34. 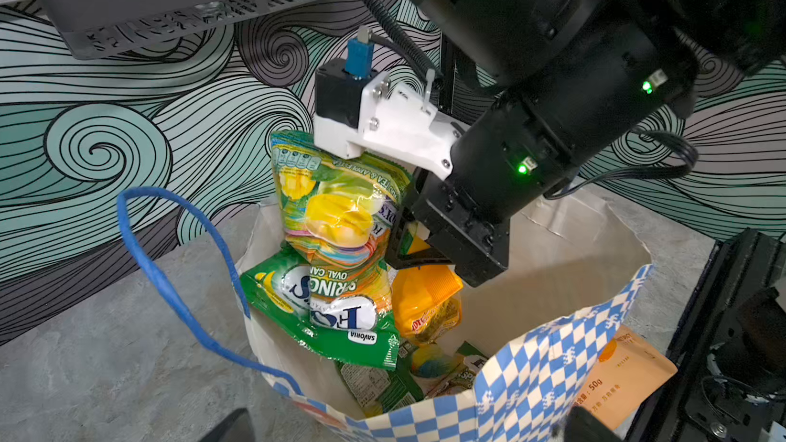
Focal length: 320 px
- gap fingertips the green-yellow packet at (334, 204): 0.137 m
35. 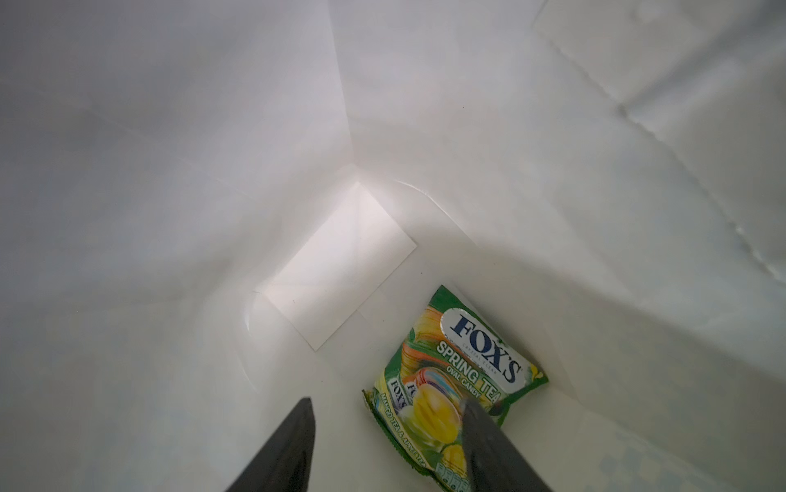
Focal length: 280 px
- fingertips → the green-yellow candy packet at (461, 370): 0.189 m
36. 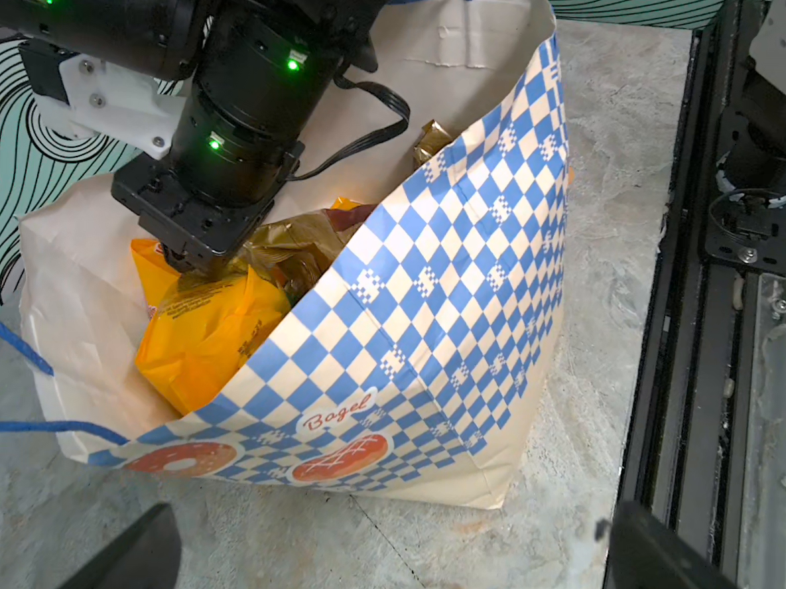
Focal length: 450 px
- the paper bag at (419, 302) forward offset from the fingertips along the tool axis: 0.102 m
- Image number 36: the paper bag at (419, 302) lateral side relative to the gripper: right
